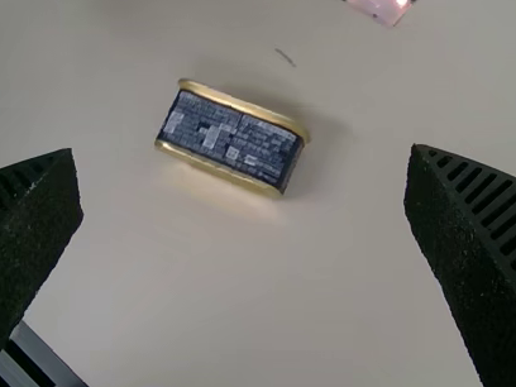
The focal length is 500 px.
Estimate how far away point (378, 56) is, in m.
0.40
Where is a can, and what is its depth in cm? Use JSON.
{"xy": [234, 139], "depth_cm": 33.3}
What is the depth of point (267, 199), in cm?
37.5
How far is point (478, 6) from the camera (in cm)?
40.6
